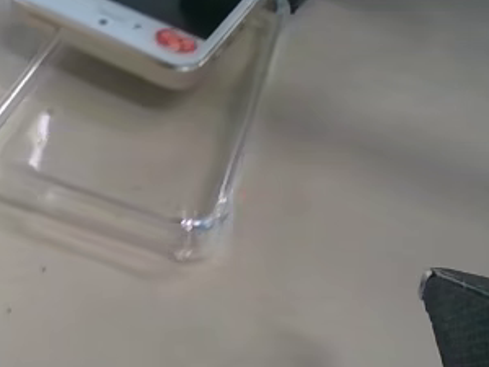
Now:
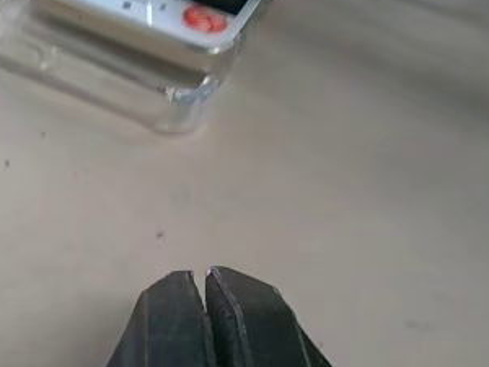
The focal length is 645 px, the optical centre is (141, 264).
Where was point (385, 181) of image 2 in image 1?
[401, 285]
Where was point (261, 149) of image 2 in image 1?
[275, 266]
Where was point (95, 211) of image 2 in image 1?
[122, 364]
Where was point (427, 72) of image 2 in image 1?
[420, 155]
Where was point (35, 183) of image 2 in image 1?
[56, 341]
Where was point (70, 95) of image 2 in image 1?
[77, 232]
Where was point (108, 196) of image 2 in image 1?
[132, 345]
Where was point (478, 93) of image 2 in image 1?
[472, 171]
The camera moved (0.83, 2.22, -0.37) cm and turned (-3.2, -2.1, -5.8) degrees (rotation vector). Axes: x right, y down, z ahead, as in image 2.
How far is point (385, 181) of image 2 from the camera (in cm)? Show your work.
Match in image 1: (401, 285)
Lens distortion: small
Corrected for the turn = (401, 285) rotated by (3.2, 2.1, 5.8) degrees = (427, 277)
Shift in y = 277 - 181 = 96 px
Pixels from centre = 277 - 264 = 13 px
Depth = (focal length × move down - pixels from centre × move ahead) / shift = (645 × 2.22 - 13 × (-0.37)) / 96 = (1431.9 - (-4.81)) / 96 = 1436.71 / 96 = 15.0 cm
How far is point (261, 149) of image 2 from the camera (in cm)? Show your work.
Match in image 1: (275, 266)
Lens distortion: small
Corrected for the turn = (275, 266) rotated by (3.2, 2.1, 5.8) degrees = (301, 245)
Shift in y = 245 - 149 = 96 px
Pixels from centre = 245 - 264 = -19 px
Depth = (focal length × move down - pixels from centre × move ahead) / shift = (645 × 2.22 - (-19) × (-0.37)) / 96 = (1431.9 - 7.03) / 96 = 1424.87 / 96 = 14.8 cm
